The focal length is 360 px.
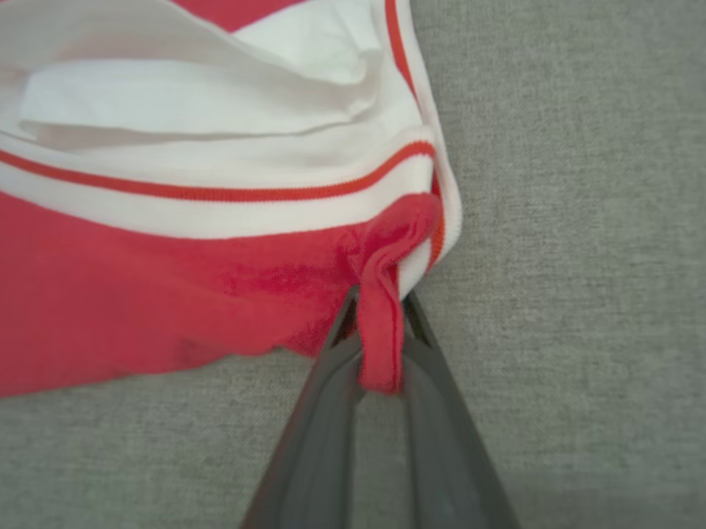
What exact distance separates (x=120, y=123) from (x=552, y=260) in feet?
0.44

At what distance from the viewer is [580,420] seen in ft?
0.28

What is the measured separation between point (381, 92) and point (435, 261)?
0.175 ft

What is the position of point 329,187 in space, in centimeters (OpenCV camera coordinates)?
(-0.7, -2.2, 10.3)

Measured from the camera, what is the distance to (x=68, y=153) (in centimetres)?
11.6

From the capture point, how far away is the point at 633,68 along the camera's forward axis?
106 mm

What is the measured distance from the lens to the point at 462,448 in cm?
5.8

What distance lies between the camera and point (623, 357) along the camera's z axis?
0.285 feet

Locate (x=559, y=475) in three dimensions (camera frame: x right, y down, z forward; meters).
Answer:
(0.049, 0.051, 0.084)

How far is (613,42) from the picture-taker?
0.358 feet

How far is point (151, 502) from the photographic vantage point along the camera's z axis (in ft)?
0.32

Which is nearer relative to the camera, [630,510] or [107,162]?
[630,510]

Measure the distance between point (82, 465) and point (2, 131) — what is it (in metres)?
0.11

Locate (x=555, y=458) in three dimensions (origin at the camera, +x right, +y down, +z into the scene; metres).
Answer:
(0.049, 0.047, 0.085)

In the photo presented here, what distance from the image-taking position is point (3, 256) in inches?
4.47

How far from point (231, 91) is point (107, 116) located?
0.132 ft

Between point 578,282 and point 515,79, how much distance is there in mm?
66

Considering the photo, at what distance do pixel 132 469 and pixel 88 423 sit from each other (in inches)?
0.76

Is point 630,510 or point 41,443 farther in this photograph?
point 41,443

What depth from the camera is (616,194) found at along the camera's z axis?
9.7 centimetres

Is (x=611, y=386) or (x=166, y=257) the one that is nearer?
(x=611, y=386)
